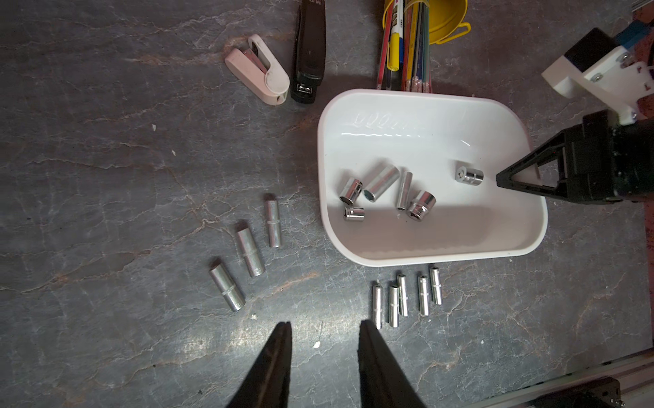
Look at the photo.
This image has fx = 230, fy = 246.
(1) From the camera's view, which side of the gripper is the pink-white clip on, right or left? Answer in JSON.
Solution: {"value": "left"}
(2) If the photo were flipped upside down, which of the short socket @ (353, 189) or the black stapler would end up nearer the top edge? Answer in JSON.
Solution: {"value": "the short socket"}
